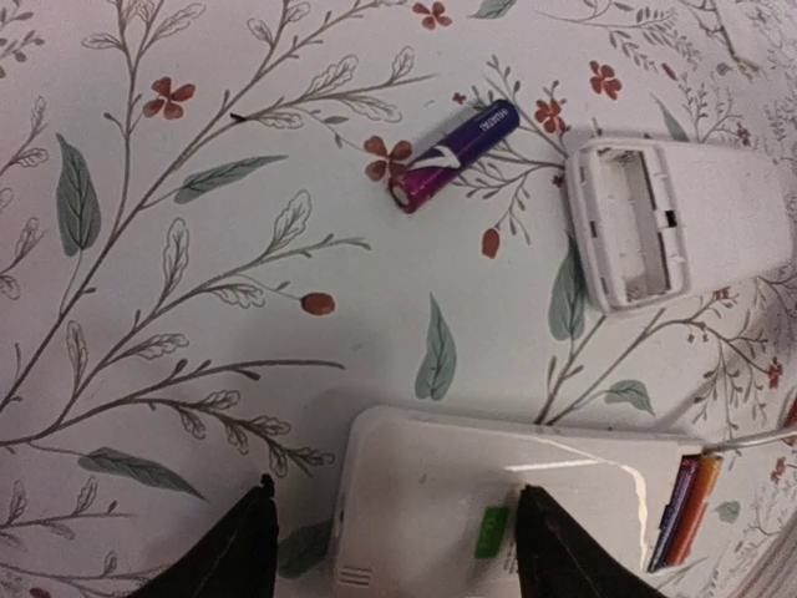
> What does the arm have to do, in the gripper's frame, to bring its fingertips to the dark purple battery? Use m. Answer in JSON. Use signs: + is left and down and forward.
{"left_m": -0.021, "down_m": -0.079, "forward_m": 0.050}
